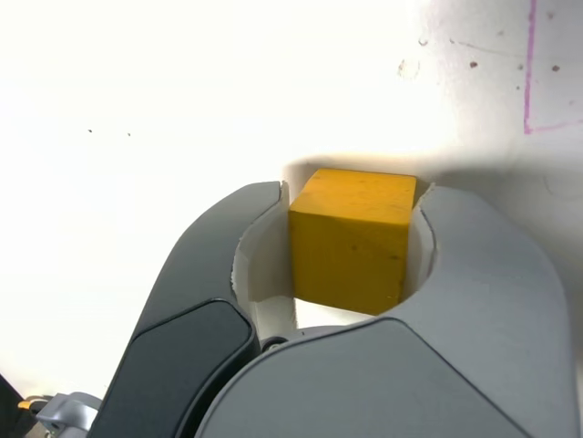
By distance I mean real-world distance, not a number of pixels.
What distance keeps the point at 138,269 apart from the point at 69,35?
0.141 m

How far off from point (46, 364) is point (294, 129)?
0.409 meters

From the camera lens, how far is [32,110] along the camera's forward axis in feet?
0.642

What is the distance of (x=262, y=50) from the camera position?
136mm

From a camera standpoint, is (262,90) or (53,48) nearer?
(262,90)

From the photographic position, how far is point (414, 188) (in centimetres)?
12.7

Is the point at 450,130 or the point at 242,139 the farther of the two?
the point at 242,139

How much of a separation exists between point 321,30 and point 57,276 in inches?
10.78

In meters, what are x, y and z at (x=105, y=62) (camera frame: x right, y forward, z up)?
(-0.085, 0.163, 0.073)

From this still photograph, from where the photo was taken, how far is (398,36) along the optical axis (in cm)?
11.8

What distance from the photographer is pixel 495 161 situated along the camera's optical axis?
127mm

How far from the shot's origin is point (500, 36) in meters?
0.109

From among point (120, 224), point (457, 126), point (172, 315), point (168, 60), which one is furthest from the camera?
point (120, 224)

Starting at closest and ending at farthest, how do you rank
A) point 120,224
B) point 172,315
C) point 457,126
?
point 172,315 < point 457,126 < point 120,224

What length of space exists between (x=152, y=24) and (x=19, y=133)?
0.125 metres

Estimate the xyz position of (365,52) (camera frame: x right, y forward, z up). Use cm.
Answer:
(2.7, 12.4, 5.8)

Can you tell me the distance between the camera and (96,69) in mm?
167

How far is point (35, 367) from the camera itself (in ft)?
1.317

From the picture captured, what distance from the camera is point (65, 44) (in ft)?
0.545

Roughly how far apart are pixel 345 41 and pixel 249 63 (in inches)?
1.54

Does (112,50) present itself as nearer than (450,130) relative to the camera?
No

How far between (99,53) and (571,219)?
207mm

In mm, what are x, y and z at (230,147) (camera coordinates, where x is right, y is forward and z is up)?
(-27, 163, 33)
